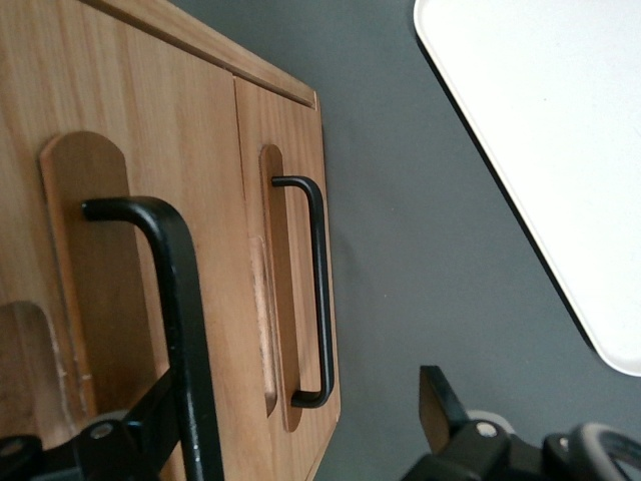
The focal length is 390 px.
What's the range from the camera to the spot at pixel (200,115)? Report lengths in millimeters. 188 millimeters.
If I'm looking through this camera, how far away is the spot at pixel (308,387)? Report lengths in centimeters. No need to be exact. 32 centimeters.
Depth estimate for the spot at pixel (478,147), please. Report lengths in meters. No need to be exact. 0.34 meters.
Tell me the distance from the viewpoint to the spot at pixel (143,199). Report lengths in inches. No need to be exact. 5 inches.
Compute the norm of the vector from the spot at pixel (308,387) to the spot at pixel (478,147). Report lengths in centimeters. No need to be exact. 25 centimeters.
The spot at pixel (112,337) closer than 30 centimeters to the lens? Yes.
